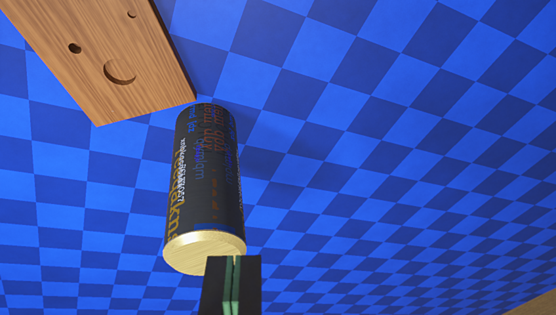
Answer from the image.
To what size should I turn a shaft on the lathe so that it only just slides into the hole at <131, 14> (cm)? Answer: 0.5
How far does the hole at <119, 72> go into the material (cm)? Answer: 0.7
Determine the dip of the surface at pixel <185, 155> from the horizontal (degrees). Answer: 90
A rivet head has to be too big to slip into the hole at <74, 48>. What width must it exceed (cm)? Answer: 0.8
